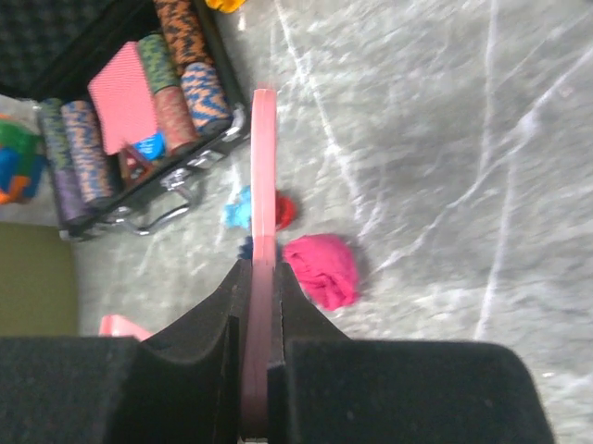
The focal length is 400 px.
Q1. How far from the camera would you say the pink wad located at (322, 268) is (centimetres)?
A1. 33.2 cm

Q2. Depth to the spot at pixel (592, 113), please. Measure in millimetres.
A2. 285 mm

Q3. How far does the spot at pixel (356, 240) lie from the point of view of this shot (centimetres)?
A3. 35.9 cm

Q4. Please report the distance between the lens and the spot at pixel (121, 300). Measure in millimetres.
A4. 496 mm

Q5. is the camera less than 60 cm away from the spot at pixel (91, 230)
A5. Yes

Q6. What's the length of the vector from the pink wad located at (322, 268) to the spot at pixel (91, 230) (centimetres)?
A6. 30.6 cm

